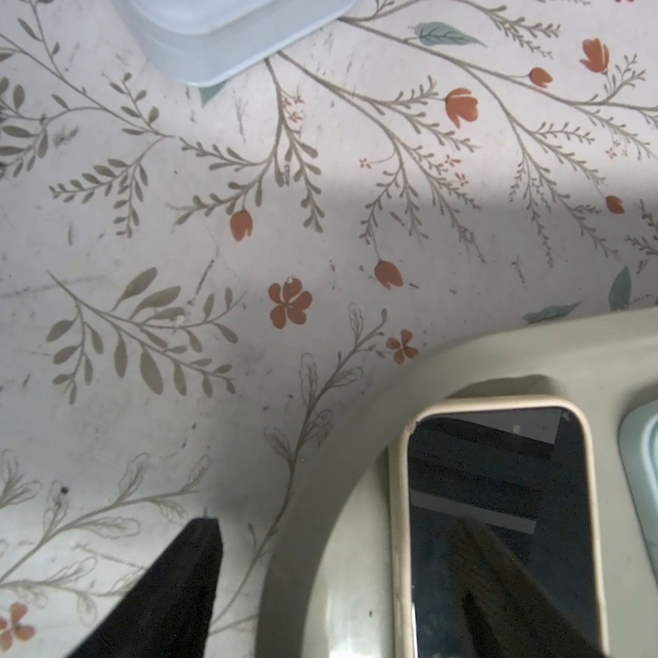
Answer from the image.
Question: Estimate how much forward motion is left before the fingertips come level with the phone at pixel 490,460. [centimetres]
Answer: Approx. 3.3 cm

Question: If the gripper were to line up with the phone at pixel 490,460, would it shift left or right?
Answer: Right

